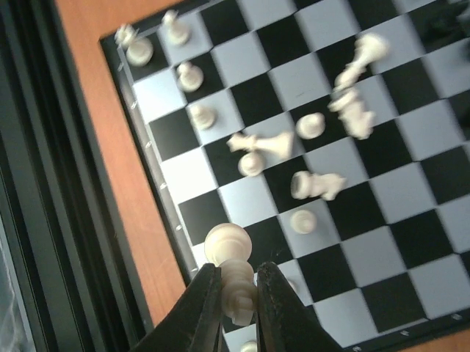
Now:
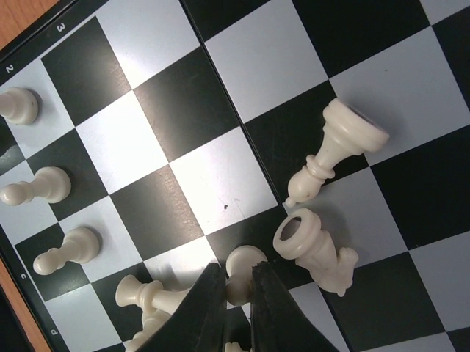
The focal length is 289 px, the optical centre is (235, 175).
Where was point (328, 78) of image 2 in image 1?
[356, 33]
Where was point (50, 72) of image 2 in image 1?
[201, 18]
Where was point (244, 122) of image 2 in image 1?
[313, 51]
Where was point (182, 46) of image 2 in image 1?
[284, 13]
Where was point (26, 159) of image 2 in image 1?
[172, 65]
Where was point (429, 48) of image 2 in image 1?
[401, 24]
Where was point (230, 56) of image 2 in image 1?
[308, 20]
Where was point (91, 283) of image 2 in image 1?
[202, 145]
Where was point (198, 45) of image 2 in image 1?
[292, 13]
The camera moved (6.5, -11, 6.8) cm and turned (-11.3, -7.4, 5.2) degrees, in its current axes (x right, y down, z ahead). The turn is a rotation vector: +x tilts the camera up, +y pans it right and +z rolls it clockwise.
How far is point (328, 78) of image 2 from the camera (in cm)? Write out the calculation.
Match in image 1: (356, 33)
Lens distortion: small
Without the rotation = (356, 33) rotated by (11.3, 7.4, -5.2) degrees = (404, -76)
Disparity in y = -76 - 78 = -154 px
Pixels from centre = -76 - 175 = -251 px
Depth = (focal length * move down - pixels from centre * move ahead) / disparity = (289 * (-11) - (-251) * 6.8) / (-154) = (-3179 - (-1706.8)) / (-154) = -1472.2 / (-154) = 9.6 cm
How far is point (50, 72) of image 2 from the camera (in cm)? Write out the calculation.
Match in image 1: (201, 18)
Lens distortion: small
Without the rotation = (201, 18) rotated by (11.3, 7.4, -5.2) degrees = (218, -61)
Disparity in x = 218 - 50 = 168 px
Pixels from centre = 218 - 235 = -17 px
Depth = (focal length * move right - pixels from centre * move ahead) / disparity = (289 * 6.5 - (-17) * 6.8) / 168 = (1878.5 - (-115.6)) / 168 = 1994.1 / 168 = 11.9 cm
